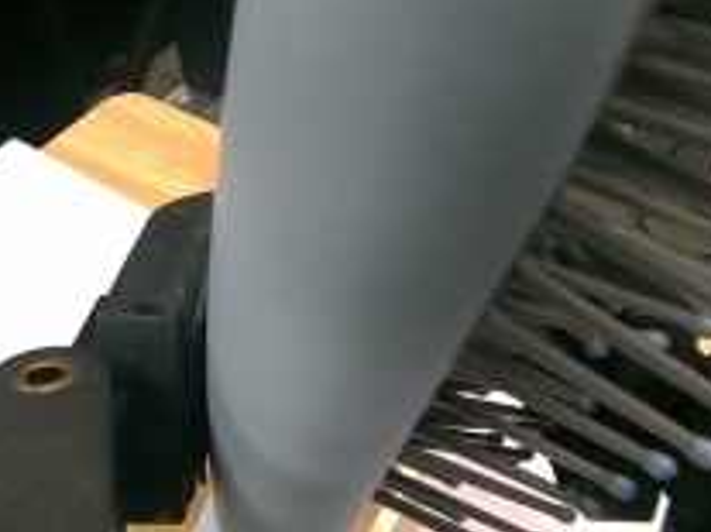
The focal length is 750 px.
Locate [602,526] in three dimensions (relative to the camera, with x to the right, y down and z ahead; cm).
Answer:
(10.2, 10.8, 32.2)

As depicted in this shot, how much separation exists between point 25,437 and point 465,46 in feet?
0.16

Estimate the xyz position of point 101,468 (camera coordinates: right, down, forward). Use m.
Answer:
(-0.021, 0.016, 0.060)

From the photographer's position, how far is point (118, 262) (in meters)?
0.43

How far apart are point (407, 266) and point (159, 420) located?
0.04 m

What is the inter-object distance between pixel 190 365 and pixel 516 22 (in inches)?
2.04

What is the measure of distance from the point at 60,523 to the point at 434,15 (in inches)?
1.75

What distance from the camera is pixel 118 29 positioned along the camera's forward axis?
1.41 m

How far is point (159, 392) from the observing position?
0.08 metres

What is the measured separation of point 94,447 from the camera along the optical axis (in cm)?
6.2

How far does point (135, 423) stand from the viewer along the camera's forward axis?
0.252ft

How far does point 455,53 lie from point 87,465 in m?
0.04

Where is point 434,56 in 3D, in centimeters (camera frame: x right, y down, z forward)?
(0.5, -1.3, 4.4)

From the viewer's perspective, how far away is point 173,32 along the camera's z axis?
1.46 metres

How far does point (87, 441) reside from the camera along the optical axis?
0.06 m

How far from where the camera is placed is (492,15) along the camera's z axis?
0.139ft

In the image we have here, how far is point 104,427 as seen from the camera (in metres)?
0.07
